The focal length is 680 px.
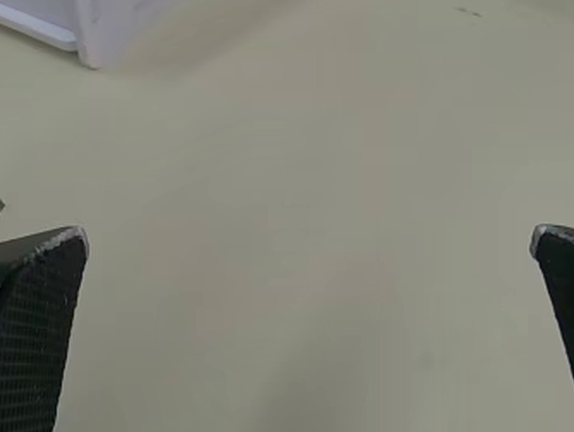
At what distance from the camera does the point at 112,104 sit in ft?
0.867

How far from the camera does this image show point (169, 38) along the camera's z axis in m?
0.294

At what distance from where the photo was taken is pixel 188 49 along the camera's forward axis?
289mm

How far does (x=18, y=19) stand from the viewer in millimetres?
280

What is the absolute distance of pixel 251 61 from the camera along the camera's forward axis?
286 millimetres

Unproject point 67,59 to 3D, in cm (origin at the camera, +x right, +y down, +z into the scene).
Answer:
(-9.4, -6.7, 28.2)

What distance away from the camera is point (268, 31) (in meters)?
0.299

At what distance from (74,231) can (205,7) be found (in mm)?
238

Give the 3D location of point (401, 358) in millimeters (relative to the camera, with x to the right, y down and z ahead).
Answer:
(33, 41, 198)

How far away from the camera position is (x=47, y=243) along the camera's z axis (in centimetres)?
8.4

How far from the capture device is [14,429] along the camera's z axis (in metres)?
0.073

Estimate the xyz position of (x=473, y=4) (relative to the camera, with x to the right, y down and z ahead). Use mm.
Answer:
(88, -100, 320)

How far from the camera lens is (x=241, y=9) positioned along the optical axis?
0.310 metres
